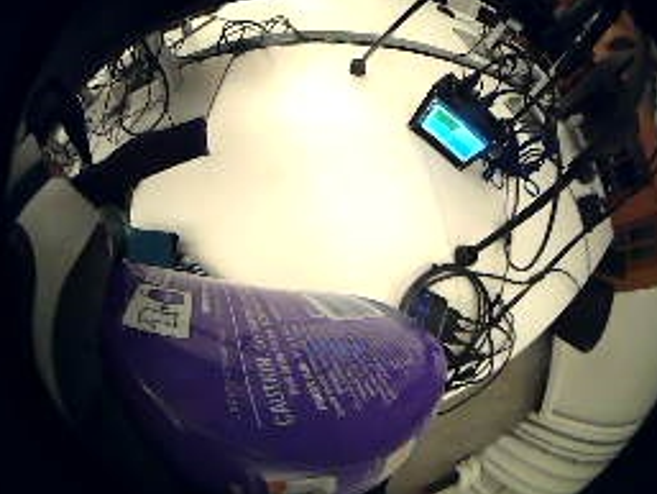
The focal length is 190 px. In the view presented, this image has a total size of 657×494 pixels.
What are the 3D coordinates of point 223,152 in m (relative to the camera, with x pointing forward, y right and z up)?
(0.266, -0.171, 0.145)

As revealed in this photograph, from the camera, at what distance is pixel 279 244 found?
0.26m

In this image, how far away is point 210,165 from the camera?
26.4 cm

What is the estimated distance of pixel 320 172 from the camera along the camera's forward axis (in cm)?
26.8

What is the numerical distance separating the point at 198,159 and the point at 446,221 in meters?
0.41

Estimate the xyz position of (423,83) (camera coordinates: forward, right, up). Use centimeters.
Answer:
(29.7, 20.0, 35.9)

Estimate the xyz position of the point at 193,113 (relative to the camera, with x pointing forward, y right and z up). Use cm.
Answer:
(27.0, -26.9, 23.9)

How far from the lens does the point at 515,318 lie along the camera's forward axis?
26.1 cm

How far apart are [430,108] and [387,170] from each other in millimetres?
120

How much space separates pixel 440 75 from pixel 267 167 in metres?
0.47

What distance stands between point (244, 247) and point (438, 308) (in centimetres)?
27.1

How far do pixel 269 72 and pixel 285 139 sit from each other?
0.625 ft

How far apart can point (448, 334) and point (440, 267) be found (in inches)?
3.62

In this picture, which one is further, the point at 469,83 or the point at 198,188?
the point at 198,188

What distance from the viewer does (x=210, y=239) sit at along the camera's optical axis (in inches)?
9.97

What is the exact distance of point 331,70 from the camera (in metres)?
0.29

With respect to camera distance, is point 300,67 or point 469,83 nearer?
point 469,83

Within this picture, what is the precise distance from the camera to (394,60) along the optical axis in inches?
12.02

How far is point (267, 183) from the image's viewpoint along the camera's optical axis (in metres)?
0.26

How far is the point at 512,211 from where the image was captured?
0.27m
